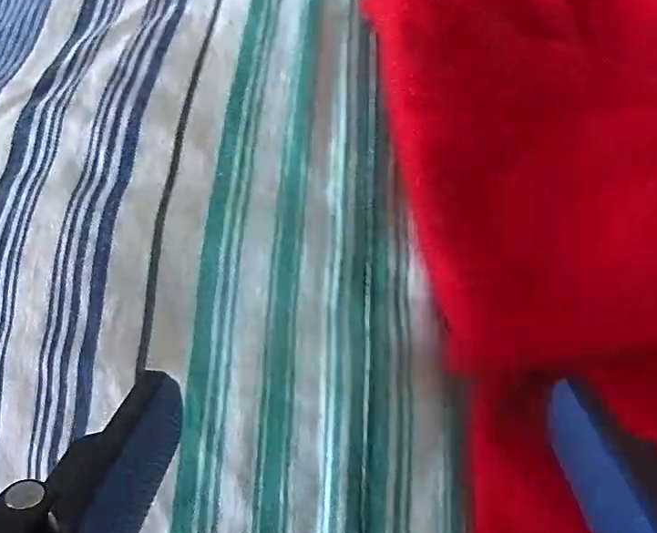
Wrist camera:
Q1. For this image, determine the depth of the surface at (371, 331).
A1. 14.9cm from the camera.

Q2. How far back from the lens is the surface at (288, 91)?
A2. Around 17.7cm.

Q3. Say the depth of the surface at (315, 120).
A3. 17.3cm, roughly.

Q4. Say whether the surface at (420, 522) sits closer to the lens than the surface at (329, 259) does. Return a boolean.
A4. True

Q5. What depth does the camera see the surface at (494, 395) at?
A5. 14.4cm.

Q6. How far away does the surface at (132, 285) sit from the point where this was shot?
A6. About 14.7cm from the camera.

